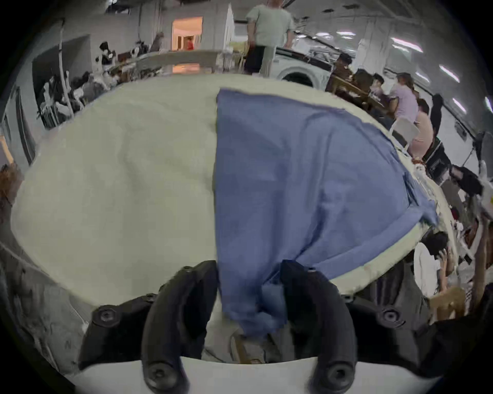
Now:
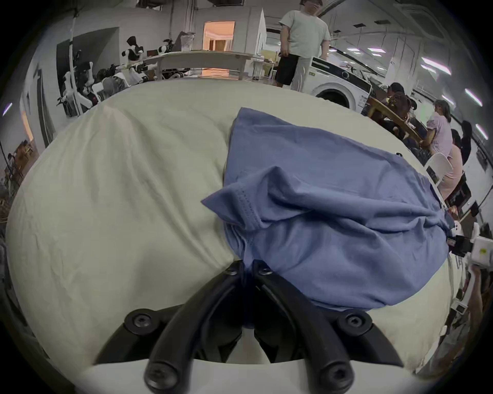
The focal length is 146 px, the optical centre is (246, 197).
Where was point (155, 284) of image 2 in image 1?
[192, 144]
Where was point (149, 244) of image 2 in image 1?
[187, 134]
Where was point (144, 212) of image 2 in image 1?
[181, 126]
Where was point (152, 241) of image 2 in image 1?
[188, 133]
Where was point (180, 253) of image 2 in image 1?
[204, 134]
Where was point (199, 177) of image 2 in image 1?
[206, 114]
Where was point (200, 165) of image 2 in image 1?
[205, 111]
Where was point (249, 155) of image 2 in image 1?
[229, 107]
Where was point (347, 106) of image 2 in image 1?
[312, 85]
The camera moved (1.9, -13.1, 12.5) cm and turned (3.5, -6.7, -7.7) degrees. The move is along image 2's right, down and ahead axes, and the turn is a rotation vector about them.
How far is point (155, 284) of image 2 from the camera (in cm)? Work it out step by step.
Match in image 1: (192, 144)
Lens distortion: too large to triangulate
Estimated depth ≈ 7.6 cm
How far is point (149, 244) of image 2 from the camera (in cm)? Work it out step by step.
Match in image 1: (187, 134)
Lens distortion: too large to triangulate
Estimated depth ≈ 9.1 cm
